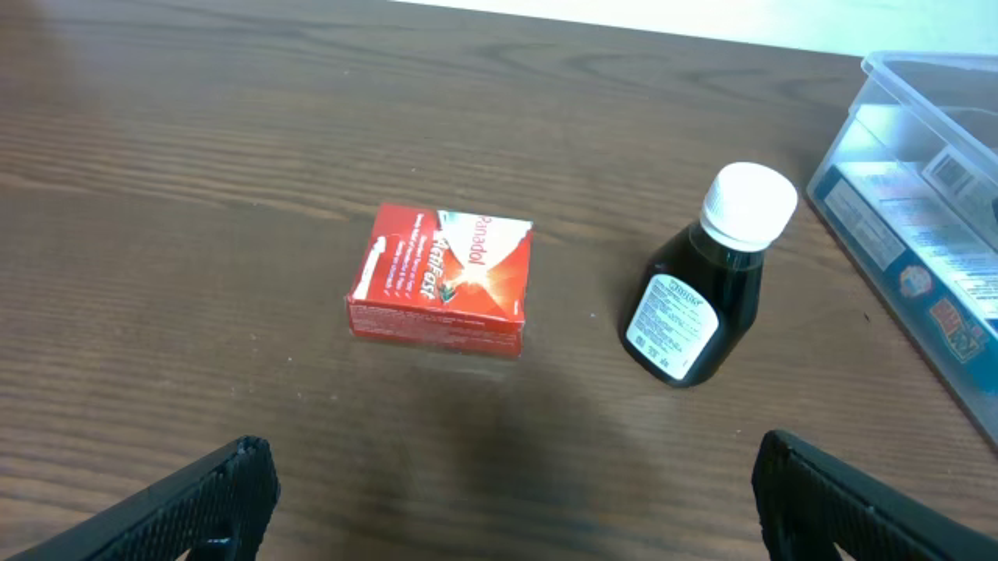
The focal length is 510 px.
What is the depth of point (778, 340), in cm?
28.1
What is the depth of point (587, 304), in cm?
28.6
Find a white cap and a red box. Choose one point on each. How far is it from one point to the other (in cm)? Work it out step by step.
White cap: at (750, 203), depth ≈ 18.3 cm
Red box: at (438, 293), depth ≈ 24.3 cm
Offset across the image ≈ 12.5 cm
Depth offset = 24.3 − 18.3 = 6.0 cm
Total distance = √(offset across the image² + depth offset²) = √(12.5² + 6.0²) = 13.9 cm
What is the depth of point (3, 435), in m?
0.211
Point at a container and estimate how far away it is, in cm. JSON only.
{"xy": [902, 189], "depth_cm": 29.7}
